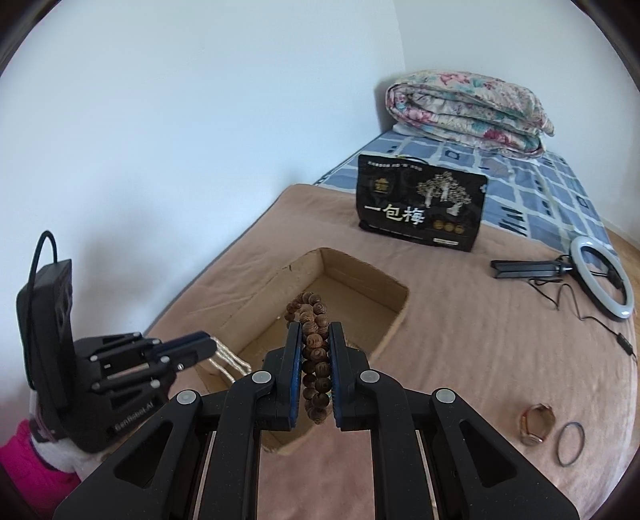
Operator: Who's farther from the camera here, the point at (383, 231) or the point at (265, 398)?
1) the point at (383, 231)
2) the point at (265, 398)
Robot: 1)
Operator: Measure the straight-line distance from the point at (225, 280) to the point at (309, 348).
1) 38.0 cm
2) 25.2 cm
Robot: 1)
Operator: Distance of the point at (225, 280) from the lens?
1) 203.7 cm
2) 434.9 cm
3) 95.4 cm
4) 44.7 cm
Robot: 4)
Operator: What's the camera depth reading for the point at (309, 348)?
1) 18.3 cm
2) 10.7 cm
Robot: 2)
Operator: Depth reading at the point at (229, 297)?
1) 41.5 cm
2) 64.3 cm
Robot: 1)
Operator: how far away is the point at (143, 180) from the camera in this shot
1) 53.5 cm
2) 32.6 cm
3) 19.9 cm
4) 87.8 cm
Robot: 2)
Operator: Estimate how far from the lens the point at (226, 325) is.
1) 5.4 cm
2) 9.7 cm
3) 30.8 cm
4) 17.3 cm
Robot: 3)
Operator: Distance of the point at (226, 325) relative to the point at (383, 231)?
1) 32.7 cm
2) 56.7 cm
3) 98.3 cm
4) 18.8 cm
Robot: 1)
